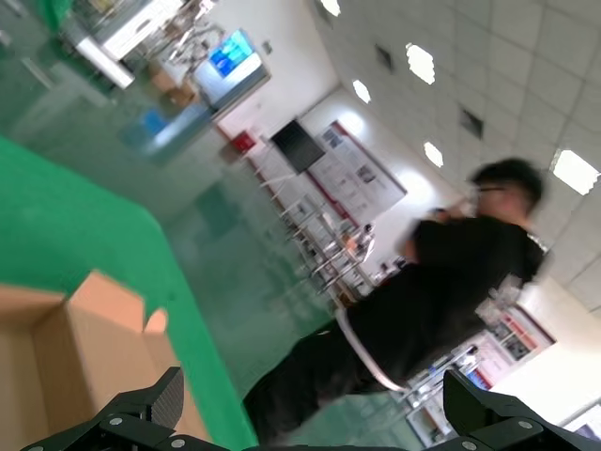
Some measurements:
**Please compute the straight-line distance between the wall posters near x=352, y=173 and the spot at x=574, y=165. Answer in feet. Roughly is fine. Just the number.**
11

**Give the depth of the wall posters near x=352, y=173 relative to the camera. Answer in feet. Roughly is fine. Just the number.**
21

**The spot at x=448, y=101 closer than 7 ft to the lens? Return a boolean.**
false

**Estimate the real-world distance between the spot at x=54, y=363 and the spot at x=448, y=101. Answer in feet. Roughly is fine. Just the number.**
17

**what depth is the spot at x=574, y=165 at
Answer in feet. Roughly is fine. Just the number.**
12

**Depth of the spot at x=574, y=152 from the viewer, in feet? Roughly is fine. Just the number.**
11

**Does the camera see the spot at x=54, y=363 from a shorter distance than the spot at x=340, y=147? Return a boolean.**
true

